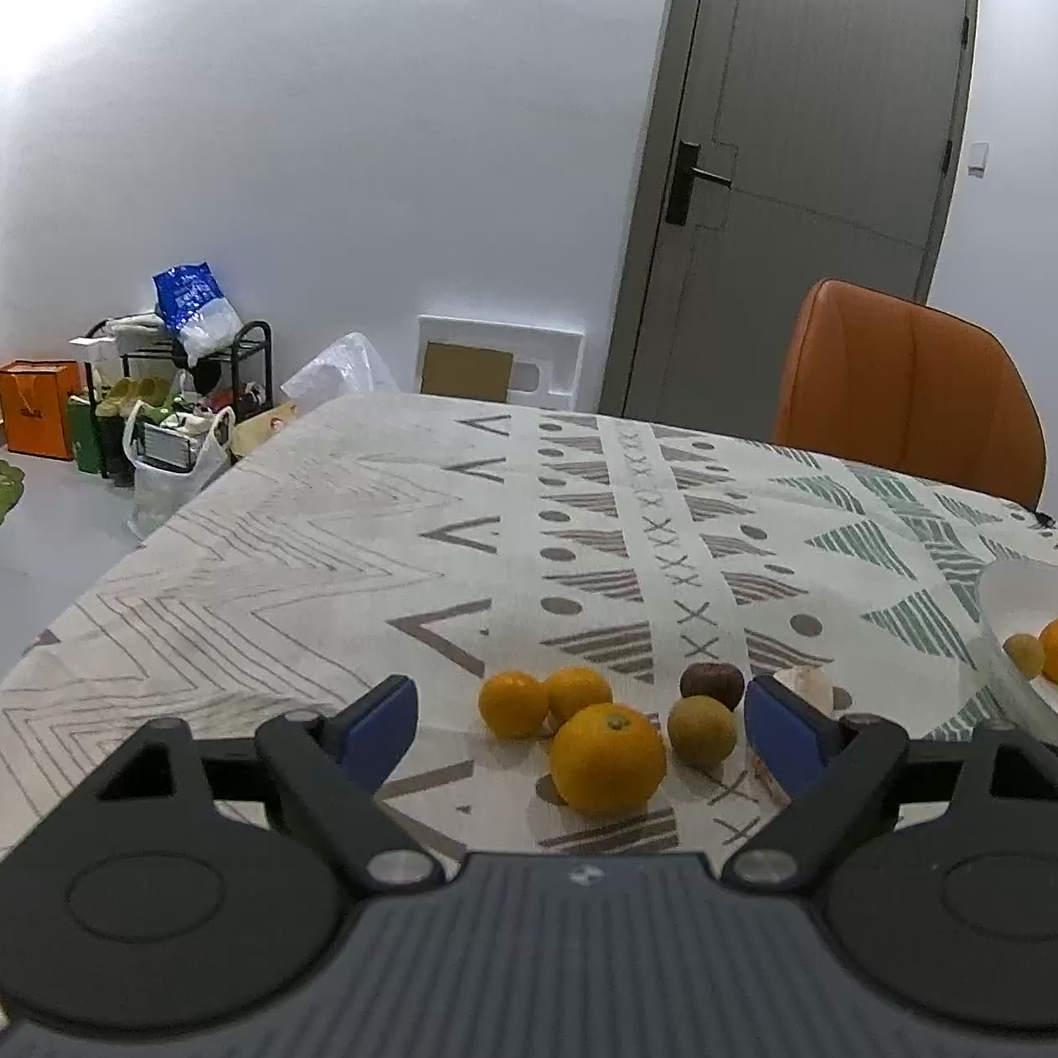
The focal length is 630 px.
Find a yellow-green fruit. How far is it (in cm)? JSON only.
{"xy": [704, 731], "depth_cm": 21.6}
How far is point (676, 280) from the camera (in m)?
1.561
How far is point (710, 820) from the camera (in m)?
0.201
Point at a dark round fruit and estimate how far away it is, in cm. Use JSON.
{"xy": [704, 678], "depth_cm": 24.0}
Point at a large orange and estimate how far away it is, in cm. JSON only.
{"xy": [606, 761], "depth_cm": 18.6}
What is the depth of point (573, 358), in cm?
165.3
